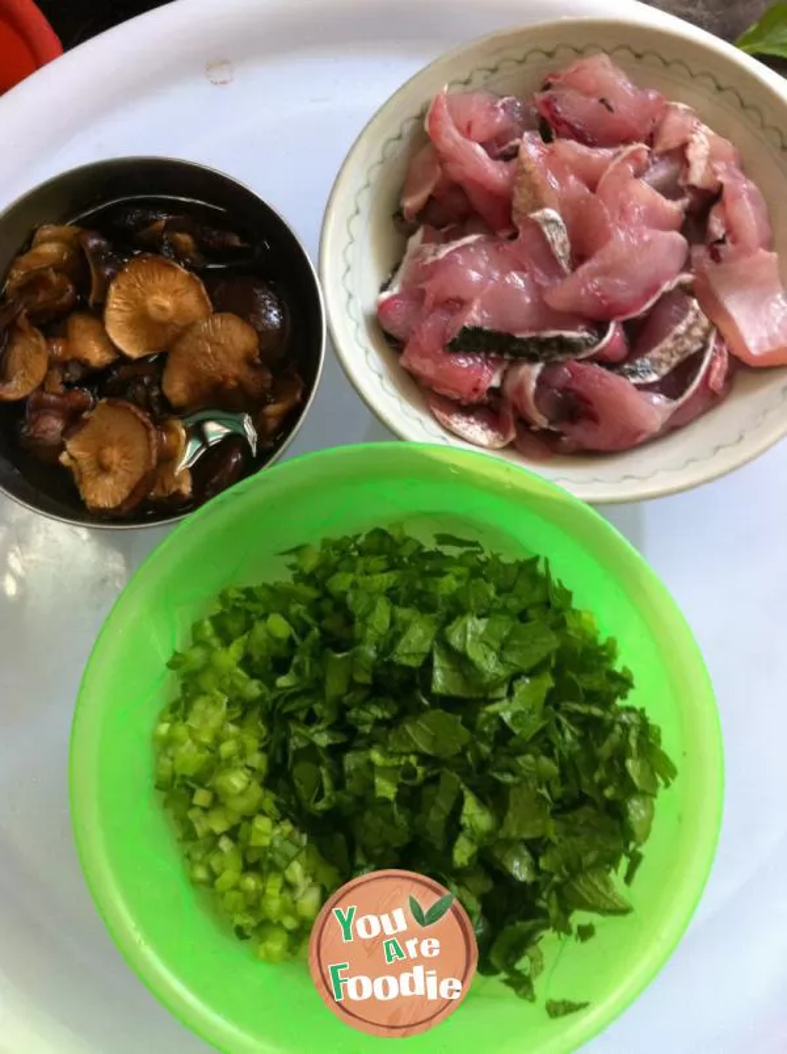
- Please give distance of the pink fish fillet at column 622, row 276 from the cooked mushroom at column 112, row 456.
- 19.6 cm
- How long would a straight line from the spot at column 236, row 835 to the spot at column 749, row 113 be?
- 32.3 cm
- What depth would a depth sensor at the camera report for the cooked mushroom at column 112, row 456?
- 49.6 cm
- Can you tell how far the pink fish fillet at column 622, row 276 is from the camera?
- 48.4 cm
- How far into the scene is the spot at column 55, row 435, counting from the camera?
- 50.3 cm
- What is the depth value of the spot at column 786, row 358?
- 48.7 cm
